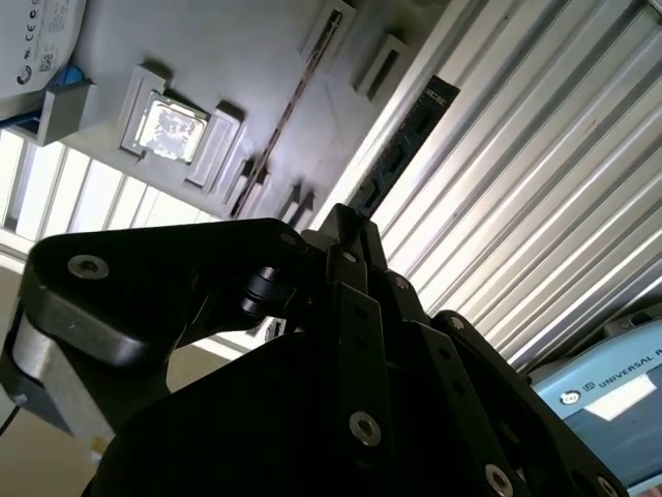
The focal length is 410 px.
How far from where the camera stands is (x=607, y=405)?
350 mm

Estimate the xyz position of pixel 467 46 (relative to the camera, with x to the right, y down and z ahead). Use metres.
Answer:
(0.081, -0.119, 0.241)

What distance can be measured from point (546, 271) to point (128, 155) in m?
0.32

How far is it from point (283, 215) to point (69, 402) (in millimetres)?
210

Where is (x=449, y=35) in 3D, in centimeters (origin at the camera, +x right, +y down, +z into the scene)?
(7.0, -12.4, 23.8)

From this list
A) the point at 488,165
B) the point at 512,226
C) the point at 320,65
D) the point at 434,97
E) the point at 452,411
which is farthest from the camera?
the point at 512,226

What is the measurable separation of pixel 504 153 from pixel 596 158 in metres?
0.06

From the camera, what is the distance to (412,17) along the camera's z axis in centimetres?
22.7

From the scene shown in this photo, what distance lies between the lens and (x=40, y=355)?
0.229 ft

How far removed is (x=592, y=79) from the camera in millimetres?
250

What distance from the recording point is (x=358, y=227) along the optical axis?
14.2 centimetres

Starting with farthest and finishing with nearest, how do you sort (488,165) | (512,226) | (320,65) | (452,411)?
(512,226) > (488,165) > (320,65) > (452,411)

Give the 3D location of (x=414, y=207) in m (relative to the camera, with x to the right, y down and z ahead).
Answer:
(0.060, -0.029, 0.293)

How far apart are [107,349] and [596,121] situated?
304 millimetres

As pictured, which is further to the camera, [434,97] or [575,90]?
[575,90]

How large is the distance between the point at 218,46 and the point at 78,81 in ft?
0.28

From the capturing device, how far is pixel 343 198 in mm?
284

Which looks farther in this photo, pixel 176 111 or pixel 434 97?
pixel 176 111

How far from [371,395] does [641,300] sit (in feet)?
1.22

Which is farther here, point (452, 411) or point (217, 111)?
point (217, 111)

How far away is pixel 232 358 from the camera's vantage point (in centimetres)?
36.5

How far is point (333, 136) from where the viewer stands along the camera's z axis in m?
0.26

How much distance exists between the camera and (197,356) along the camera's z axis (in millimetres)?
367
